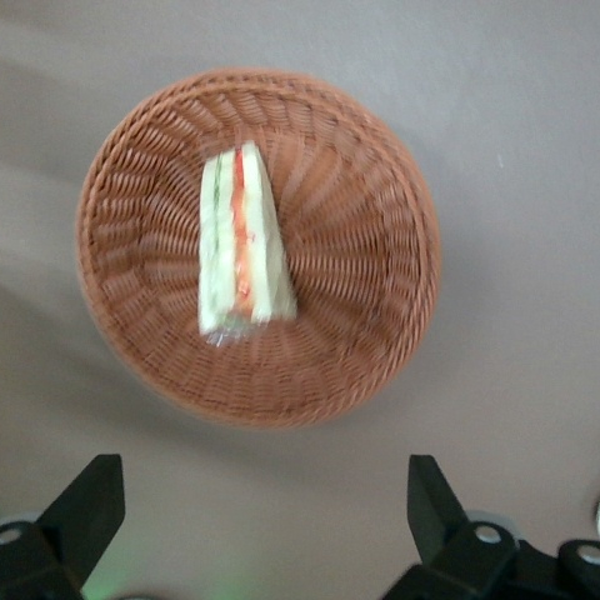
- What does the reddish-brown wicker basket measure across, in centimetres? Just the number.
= 28.8
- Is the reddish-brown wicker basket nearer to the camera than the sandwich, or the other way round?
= sandwich
